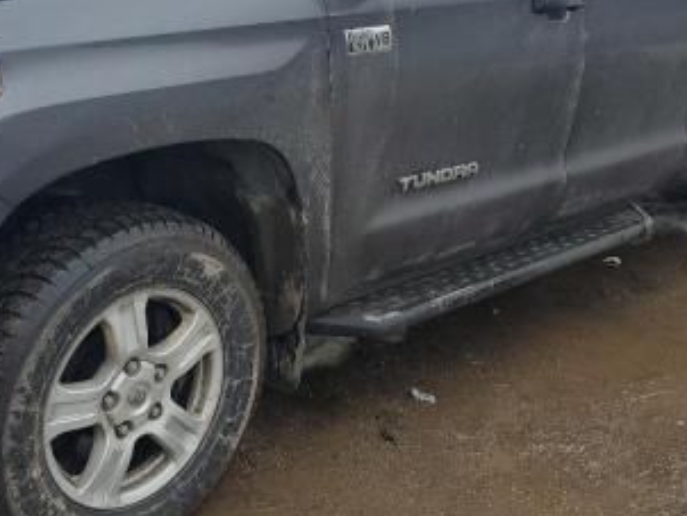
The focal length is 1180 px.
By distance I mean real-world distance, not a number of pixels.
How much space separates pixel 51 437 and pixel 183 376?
1.30 feet

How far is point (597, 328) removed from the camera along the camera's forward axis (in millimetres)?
4490

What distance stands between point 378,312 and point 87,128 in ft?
3.77

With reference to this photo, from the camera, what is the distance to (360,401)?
12.2 feet

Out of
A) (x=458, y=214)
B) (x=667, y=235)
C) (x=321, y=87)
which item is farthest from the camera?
(x=667, y=235)

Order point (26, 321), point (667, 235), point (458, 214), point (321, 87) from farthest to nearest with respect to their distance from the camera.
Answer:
point (667, 235) → point (458, 214) → point (321, 87) → point (26, 321)

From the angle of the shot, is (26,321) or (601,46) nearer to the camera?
(26,321)

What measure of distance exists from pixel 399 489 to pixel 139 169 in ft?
3.67

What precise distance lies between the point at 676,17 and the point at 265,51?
2.02m

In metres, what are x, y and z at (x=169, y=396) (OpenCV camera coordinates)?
(-0.40, 0.32, 2.74)

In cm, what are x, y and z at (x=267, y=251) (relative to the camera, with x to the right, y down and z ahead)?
(-19, -2, 294)

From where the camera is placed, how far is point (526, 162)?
364 cm

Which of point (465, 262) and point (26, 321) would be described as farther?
point (465, 262)

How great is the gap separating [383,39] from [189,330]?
882 mm

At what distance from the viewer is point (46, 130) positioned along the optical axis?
7.39 ft

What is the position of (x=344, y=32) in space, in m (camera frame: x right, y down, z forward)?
(0.00, -0.55, 2.86)

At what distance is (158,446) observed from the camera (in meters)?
2.80

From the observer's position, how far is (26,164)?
223 cm

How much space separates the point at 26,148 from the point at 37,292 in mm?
309

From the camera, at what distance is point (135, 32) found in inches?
95.0

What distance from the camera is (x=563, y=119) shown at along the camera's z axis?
3.72 m

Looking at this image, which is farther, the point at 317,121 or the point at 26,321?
the point at 317,121

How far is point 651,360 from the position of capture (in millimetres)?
4195
